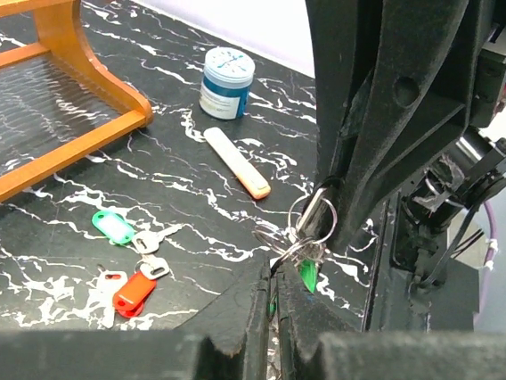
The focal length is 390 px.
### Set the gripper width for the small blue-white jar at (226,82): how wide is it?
About 6.1 centimeters.

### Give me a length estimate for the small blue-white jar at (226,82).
About 9.1 centimeters.

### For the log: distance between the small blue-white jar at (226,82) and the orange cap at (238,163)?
About 10.7 centimeters.

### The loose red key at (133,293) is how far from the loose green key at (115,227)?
About 7.7 centimeters.

